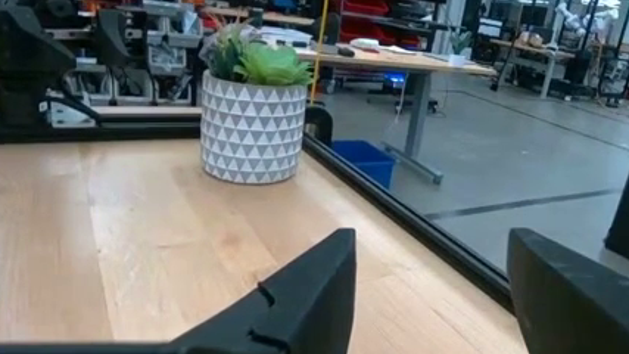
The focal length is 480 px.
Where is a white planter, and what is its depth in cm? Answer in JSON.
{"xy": [252, 115], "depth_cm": 56.3}
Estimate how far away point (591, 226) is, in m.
2.765
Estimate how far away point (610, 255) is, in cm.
246.6
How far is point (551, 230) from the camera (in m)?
2.637
